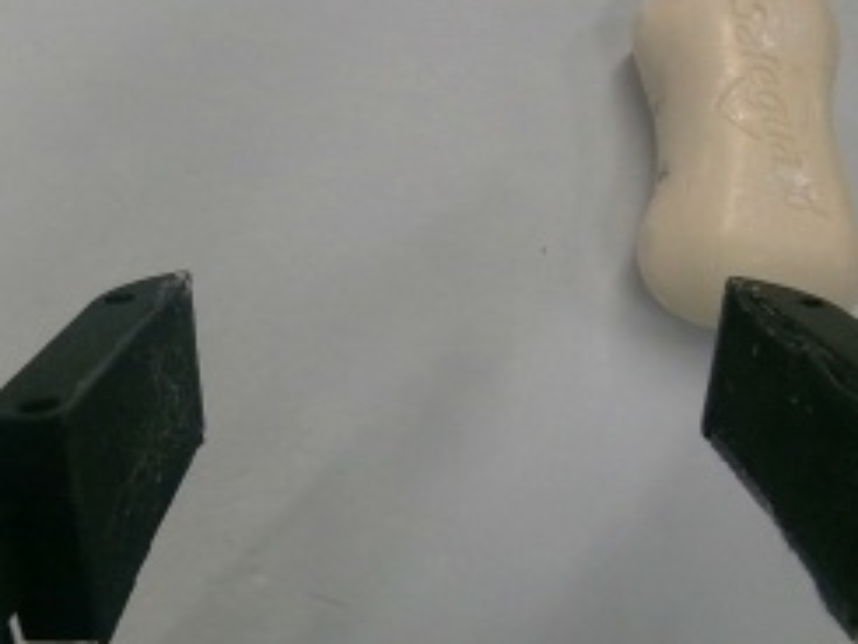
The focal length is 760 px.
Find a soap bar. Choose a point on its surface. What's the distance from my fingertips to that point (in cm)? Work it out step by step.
Where the fingertips would meet: at (440, 310), depth: about 10.8 cm
Soap bar: at (744, 134), depth: about 17.0 cm
Ahead = object depth - fingertip depth = 17.0 - 10.8 = 6.2 cm
Right of the fingertips: about 7.1 cm
Down from the fingertips: about -4.2 cm
Total distance = sqrt(ahead^2 + right^2 + down^2) = sqrt(6.2^2 + 7.1^2 + (-4.2)^2) = 10.3 cm
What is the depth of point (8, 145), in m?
0.19
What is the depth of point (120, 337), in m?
0.09
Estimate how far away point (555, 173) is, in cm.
19.8
